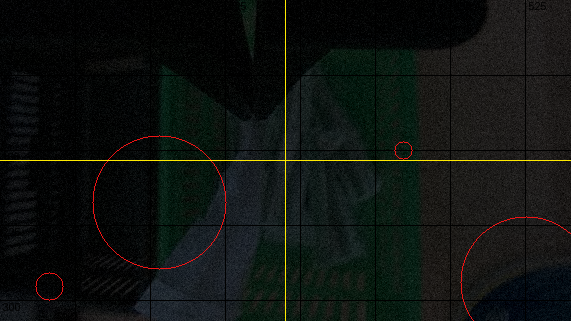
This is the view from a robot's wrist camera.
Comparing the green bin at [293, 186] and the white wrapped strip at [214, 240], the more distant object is the green bin.
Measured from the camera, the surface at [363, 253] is 15.8 centimeters away.
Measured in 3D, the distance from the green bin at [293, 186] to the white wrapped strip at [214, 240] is 6.1 centimeters.
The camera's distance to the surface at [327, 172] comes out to 15.8 centimeters.
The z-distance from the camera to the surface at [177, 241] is 14.4 centimeters.
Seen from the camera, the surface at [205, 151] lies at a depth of 16.3 centimeters.
